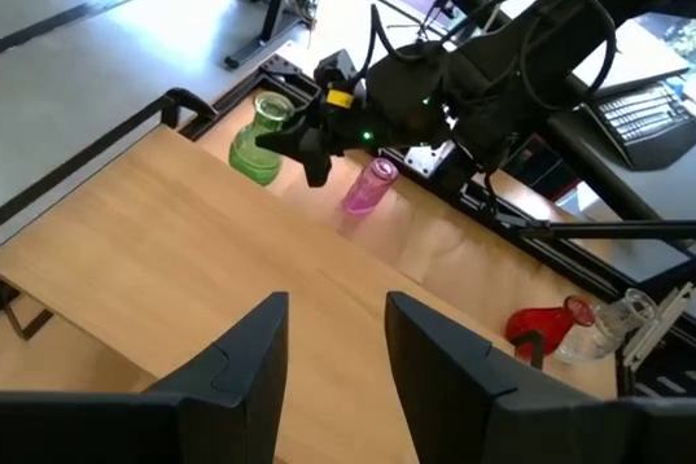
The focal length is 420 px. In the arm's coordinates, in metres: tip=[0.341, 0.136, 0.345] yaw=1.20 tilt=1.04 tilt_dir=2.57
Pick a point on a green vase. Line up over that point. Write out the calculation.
Green vase: at (254, 160)
Spot straight below the gripper: (209, 454)
Offset right in the picture: about 0.023 m
Offset up in the picture: about 0.351 m
Picture right, in the arm's axes = (cos(yaw), sin(yaw)) = (cos(1.20), sin(1.20)) = (0.362, 0.932)
Picture up, in the arm's axes = (-sin(yaw), cos(yaw)) = (-0.932, 0.362)
Move = offset right * picture right + offset up * picture up = 0.023 * (0.362, 0.932) + 0.351 * (-0.932, 0.362) = (-0.319, 0.148) m
New position = tip + move = (0.341, 0.136) + (-0.319, 0.148) = (0.022, 0.284) m
Length of the move = sqrt((-0.319)^2 + 0.148^2) = 0.352 m
Already lined up (within 0.02 m)? 0.352 >= 0.02, so no
